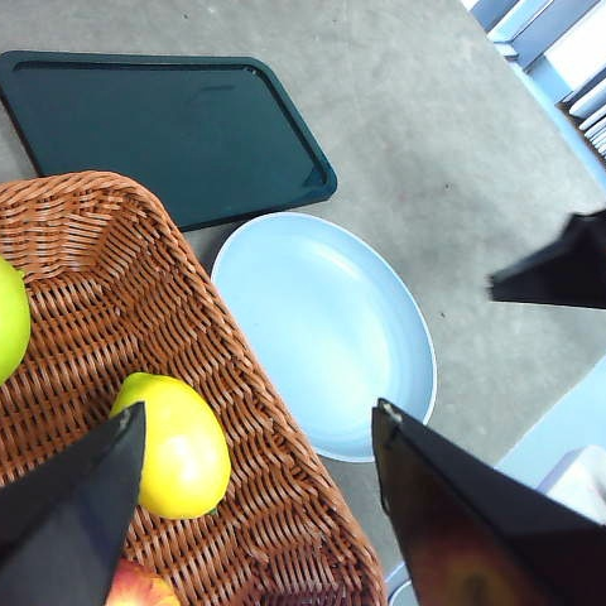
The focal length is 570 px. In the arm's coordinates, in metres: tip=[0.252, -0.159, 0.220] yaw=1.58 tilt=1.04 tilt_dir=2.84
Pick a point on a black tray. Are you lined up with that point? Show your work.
Black tray: at (163, 126)
Spot straight below the gripper: (66, 572)
Error right in the picture: about 0.014 m
Error up in the picture: about 0.332 m
Picture right, in the arm's axes = (cos(yaw), sin(yaw)) = (cos(1.58), sin(1.58)) = (-0.009, 1.000)
Picture up, in the arm's axes = (-sin(yaw), cos(yaw)) = (-1.000, -0.009)
Move = error right * picture right + error up * picture up = 0.014 * (-0.009, 1.000) + 0.332 * (-1.000, -0.009) = (-0.332, 0.011) m
New position = tip + move = (0.252, -0.159) + (-0.332, 0.011) = (-0.080, -0.148) m
Length of the move = sqrt((-0.332)^2 + 0.011^2) = 0.332 m
Lined up (within 0.02 m)? 0.332 >= 0.02, so no
